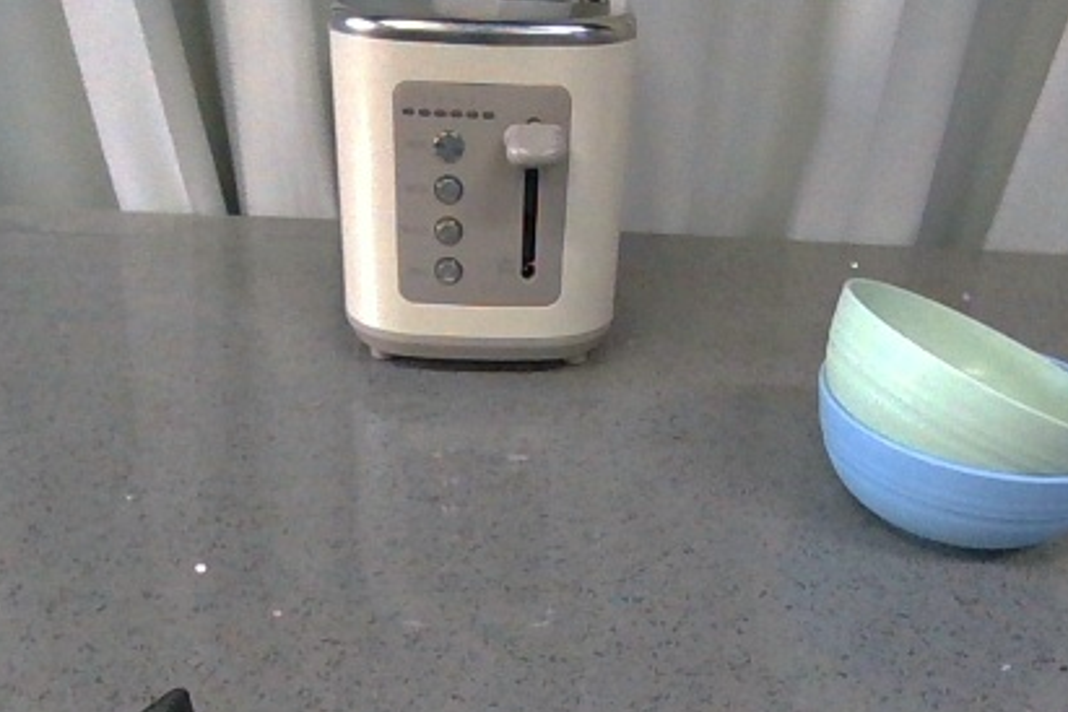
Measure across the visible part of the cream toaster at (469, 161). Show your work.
True size ≈ 14.3 cm
Endpoints: (339, 161), (624, 161)
Size in the image = 624 − 339 = 285 px
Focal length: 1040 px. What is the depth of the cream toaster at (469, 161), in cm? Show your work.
Distance = focal length × true size ÷ size in the image = 1040 × 14.3 ÷ 285 = 52.2 cm
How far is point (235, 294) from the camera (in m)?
0.663
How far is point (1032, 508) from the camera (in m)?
0.411
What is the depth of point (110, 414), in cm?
52.3
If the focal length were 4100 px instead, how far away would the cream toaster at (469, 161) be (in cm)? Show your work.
Distance = focal length × true size ÷ size in the image = 4100 × 14.3 ÷ 285 = 205.7 cm
